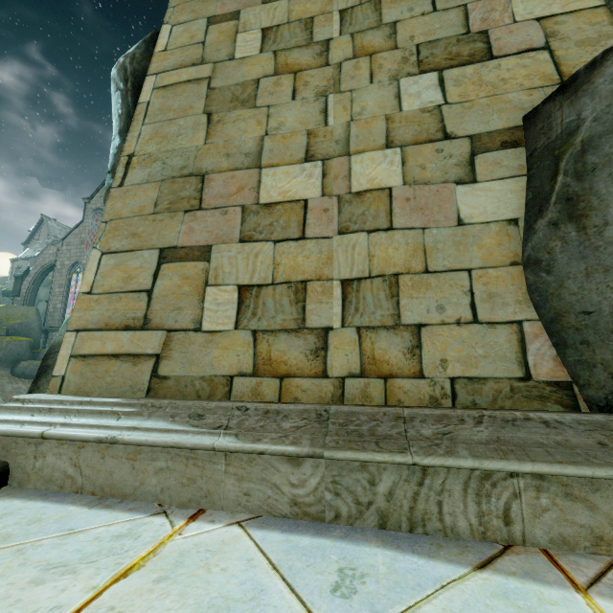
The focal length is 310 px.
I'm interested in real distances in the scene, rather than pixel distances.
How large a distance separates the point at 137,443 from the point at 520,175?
2.79 metres

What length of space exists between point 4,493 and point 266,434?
1.56 meters

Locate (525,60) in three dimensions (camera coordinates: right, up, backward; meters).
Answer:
(1.56, 1.75, -2.18)

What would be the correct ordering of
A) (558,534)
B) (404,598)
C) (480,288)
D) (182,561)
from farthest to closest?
(480,288)
(558,534)
(182,561)
(404,598)

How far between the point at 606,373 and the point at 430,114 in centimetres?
195

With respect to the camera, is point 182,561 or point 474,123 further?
point 474,123

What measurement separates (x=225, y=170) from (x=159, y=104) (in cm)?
117

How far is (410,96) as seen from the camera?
7.59ft

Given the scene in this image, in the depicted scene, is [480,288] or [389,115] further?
[389,115]

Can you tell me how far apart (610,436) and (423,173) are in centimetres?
175

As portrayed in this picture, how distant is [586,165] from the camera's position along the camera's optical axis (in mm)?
1611

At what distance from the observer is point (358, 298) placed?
1.97m

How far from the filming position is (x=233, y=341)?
2076mm

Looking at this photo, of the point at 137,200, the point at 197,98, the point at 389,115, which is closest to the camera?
the point at 389,115

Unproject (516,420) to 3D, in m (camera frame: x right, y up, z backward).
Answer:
(1.02, -0.55, -1.48)

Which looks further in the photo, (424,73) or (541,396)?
(424,73)

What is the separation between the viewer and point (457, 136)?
83.9 inches

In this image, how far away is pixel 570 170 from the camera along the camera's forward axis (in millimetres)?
1658

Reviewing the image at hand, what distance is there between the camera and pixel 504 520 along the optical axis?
1.28m

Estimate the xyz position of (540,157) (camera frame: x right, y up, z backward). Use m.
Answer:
(1.43, 0.91, -1.88)

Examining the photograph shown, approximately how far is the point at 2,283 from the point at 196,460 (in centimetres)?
8094

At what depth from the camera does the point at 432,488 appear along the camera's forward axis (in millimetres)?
1355

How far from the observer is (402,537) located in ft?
4.29
